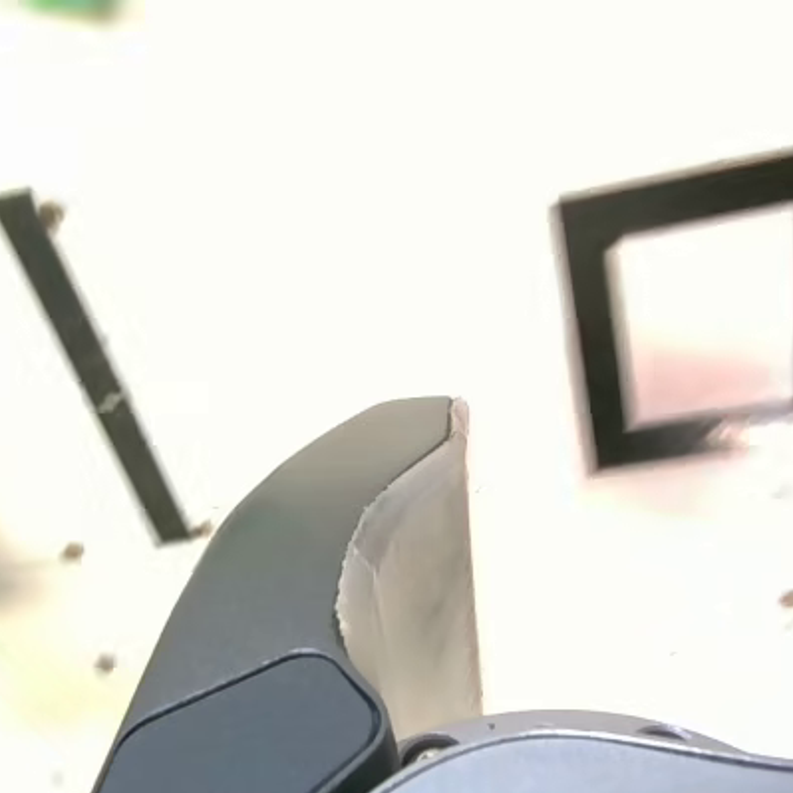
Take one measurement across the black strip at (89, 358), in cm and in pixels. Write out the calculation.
Actual size ≈ 14.7 cm
Edge pixels: (8, 194), (180, 541)
Size in the image = √((180 - 8)² + (541 - 194)²) = 387 px
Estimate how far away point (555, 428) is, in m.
0.298
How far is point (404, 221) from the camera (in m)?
0.262
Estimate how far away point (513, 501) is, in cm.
31.5
